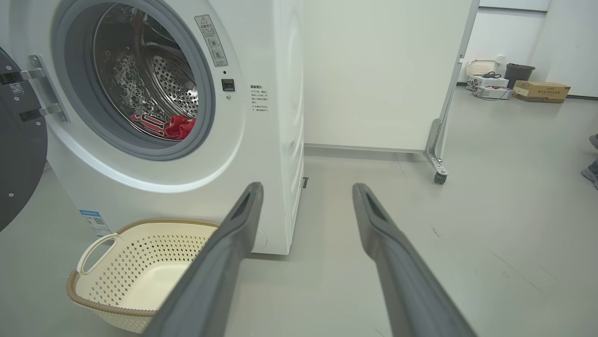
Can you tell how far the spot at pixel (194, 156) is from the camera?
~466 mm
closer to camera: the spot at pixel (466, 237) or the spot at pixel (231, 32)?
the spot at pixel (231, 32)
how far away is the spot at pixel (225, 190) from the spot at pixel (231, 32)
~284 mm
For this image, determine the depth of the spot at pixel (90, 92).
~460 mm
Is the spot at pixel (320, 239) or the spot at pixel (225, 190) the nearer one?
the spot at pixel (225, 190)
